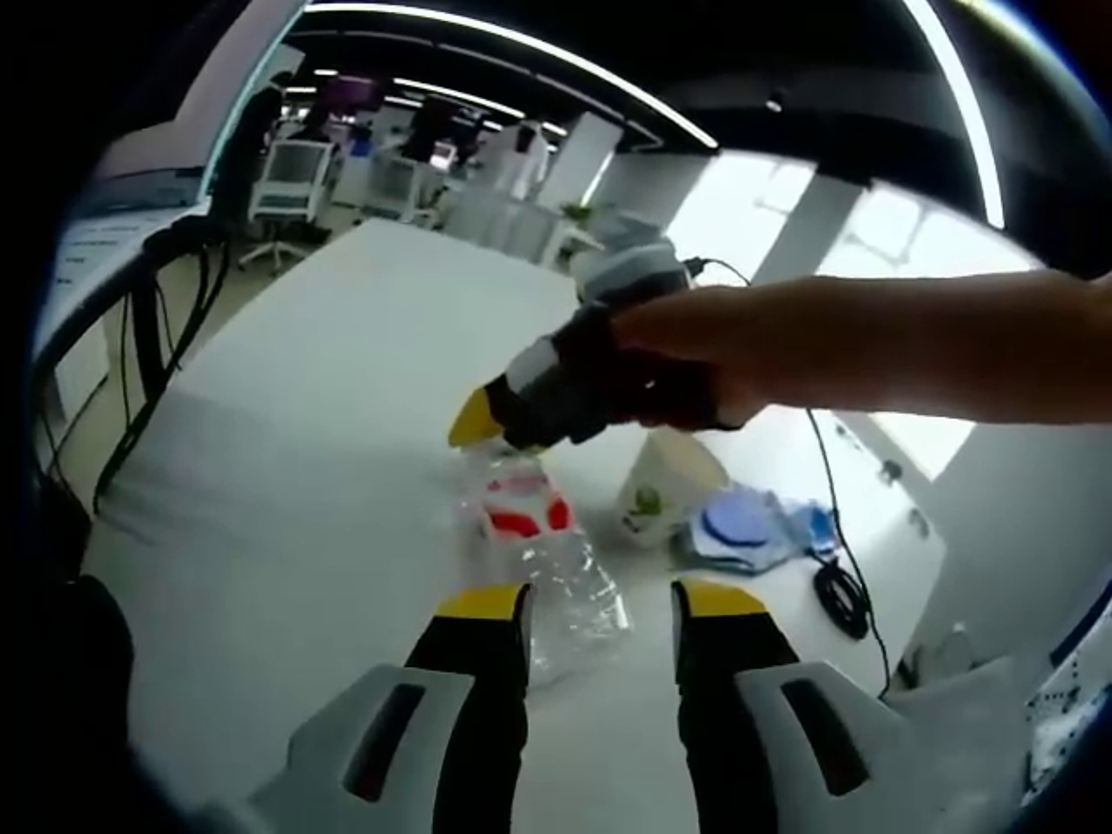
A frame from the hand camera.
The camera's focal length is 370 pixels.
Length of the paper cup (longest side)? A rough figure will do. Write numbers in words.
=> Nine centimetres.
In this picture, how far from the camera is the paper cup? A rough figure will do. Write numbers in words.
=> Twenty-four centimetres.
